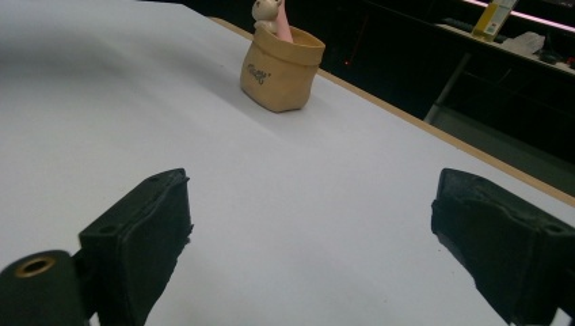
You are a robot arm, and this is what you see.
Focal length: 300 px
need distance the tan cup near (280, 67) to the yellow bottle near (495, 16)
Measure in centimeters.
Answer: Estimated: 114.2 cm.
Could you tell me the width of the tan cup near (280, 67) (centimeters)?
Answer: My estimate is 7.7 cm.
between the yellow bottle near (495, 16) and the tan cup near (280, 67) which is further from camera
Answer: That would be the yellow bottle.
